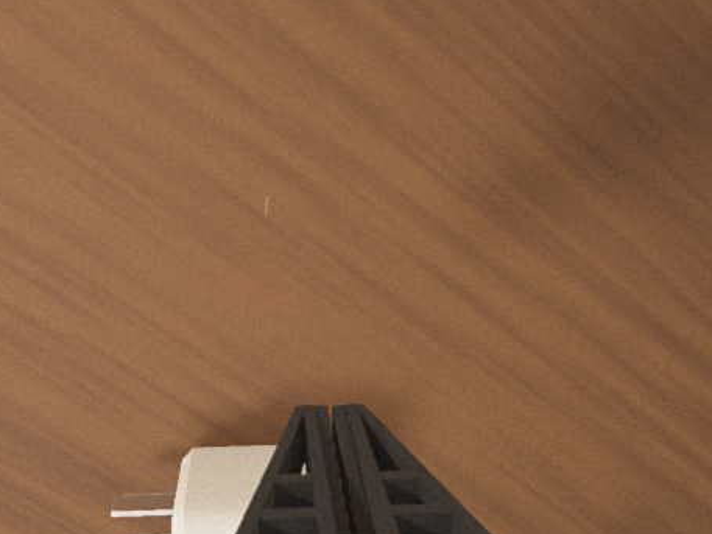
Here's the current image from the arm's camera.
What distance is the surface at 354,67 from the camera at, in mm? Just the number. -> 163
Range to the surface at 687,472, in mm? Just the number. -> 211
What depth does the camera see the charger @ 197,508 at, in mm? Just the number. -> 157
